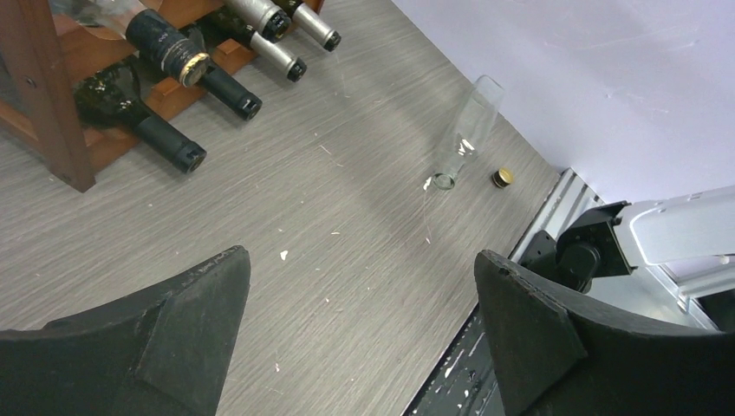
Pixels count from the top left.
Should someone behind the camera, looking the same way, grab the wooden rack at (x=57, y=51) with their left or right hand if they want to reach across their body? right
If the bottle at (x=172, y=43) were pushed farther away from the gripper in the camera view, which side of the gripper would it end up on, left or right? left
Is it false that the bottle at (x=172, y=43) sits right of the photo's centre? yes
